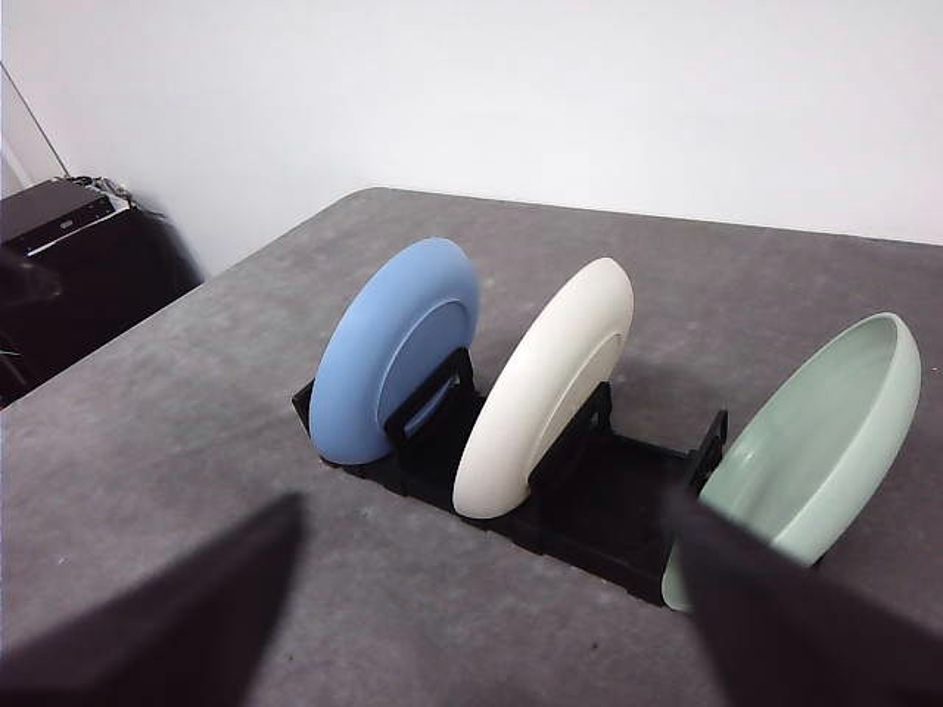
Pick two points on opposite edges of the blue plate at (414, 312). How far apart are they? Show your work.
Physical size ≈ 18.3 cm
Edges: (317, 448), (463, 253)
Size in the image = √((463 − 317)² + (448 − 253)²) = 244 px
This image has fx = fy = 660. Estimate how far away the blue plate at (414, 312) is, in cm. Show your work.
Depth = focal length × physical size ÷ size in the image = 660 × 18.3 ÷ 244 = 49.5 cm
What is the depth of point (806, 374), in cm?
43.8
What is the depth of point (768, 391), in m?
0.554
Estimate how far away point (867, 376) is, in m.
0.374
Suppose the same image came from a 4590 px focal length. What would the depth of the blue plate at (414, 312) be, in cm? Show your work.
Depth = focal length × physical size ÷ size in the image = 4590 × 18.3 ÷ 244 = 344.2 cm
